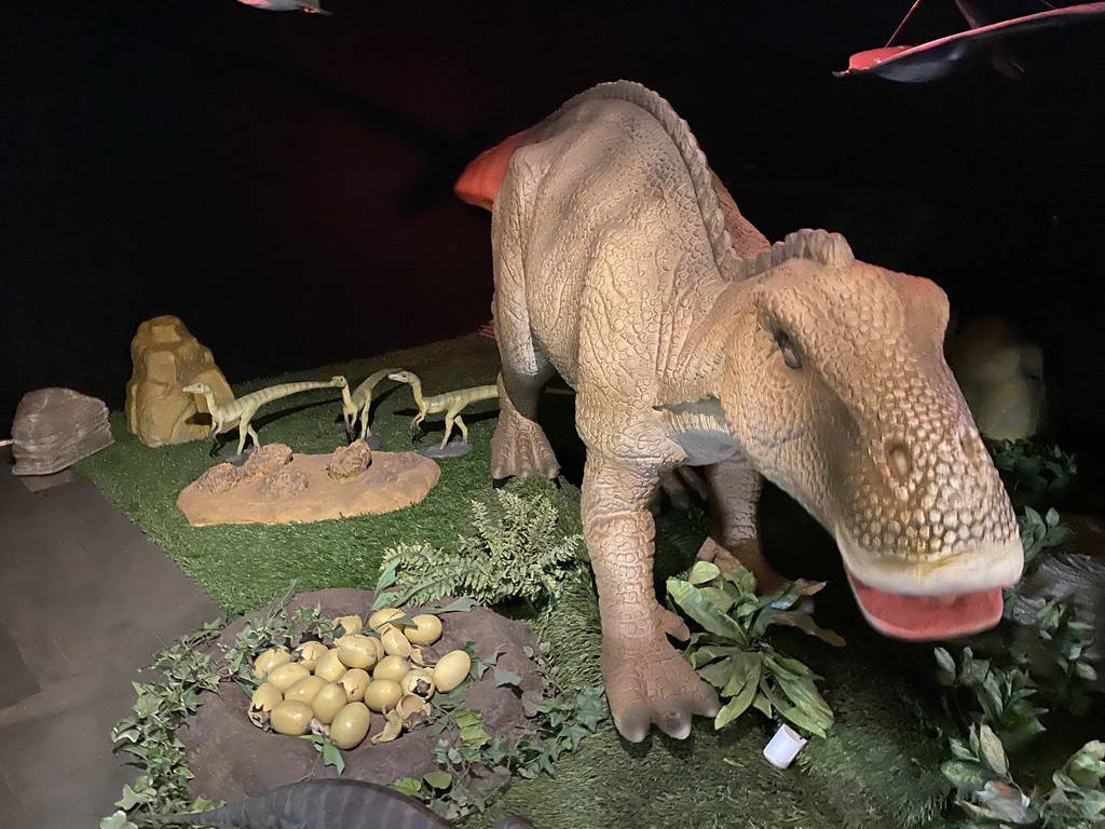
**what is distance of the nest of eggs at [376, 757] to the camera
Use m. Leave out the unit.**
3.19

**What is the length of the nest of eggs at [376, 757] at its widest or tallest, whichever is longer? Use m. Leave out the unit.**
1.04

